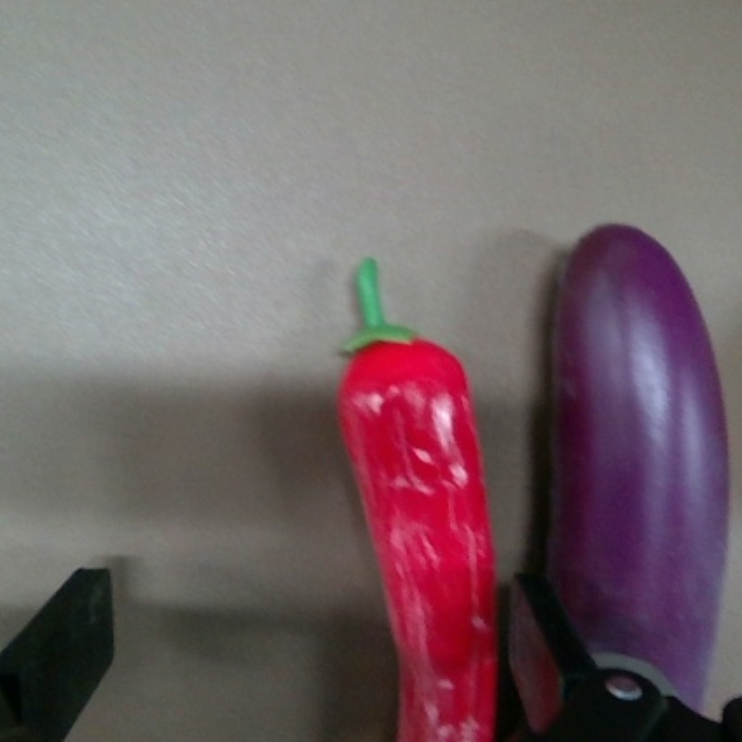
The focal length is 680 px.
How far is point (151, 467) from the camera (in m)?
0.159
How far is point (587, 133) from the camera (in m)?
0.181
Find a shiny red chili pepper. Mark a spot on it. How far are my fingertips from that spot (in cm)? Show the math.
Where the fingertips would meet: at (313, 586), depth ≈ 16.4 cm
Shiny red chili pepper: at (421, 498), depth ≈ 14.5 cm
Ahead = object depth - fingertip depth = 14.5 - 16.4 = -1.9 cm
Right of the fingertips ≈ 2.4 cm
Down from the fingertips ≈ -2.6 cm
Straight-line distance = sqrt(ahead^2 + right^2 + down^2) = sqrt((-1.9)^2 + 2.4^2 + (-2.6)^2) = 4.0 cm
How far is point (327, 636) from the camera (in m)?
0.167
